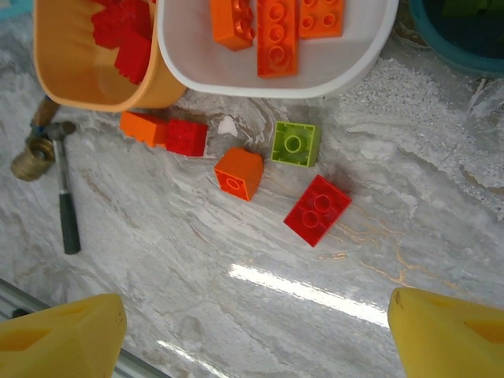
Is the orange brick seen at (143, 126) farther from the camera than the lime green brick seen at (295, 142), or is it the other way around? The orange brick
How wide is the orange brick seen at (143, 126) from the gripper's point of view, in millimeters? 26 millimeters
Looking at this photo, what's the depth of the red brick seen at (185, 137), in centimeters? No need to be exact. 29 centimeters
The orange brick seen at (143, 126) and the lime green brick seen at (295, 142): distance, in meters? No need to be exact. 0.15 meters
